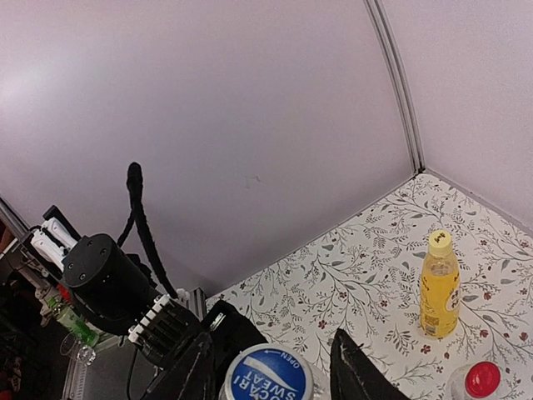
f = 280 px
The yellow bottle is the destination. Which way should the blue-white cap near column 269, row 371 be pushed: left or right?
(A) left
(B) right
(B) right
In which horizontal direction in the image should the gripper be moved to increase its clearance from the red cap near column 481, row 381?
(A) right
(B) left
(B) left
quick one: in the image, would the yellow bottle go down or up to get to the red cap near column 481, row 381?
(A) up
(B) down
(B) down
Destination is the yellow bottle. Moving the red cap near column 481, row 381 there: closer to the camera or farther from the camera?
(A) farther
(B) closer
(A) farther
